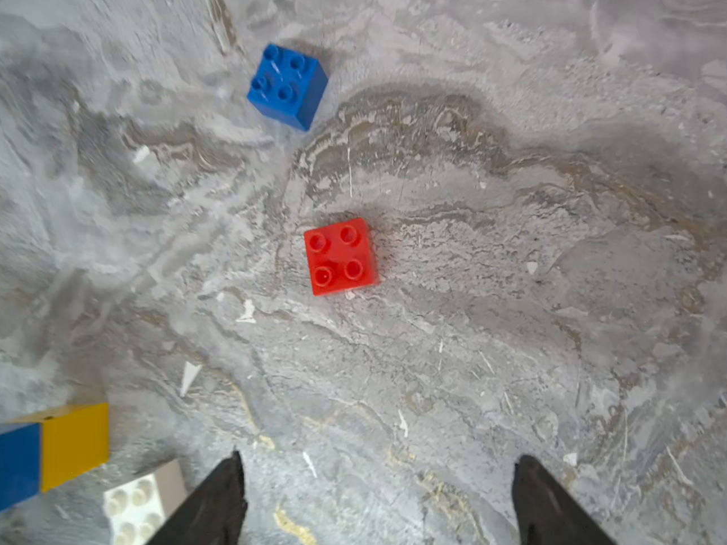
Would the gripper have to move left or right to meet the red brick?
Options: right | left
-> left
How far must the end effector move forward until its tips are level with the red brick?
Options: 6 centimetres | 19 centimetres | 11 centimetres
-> 11 centimetres
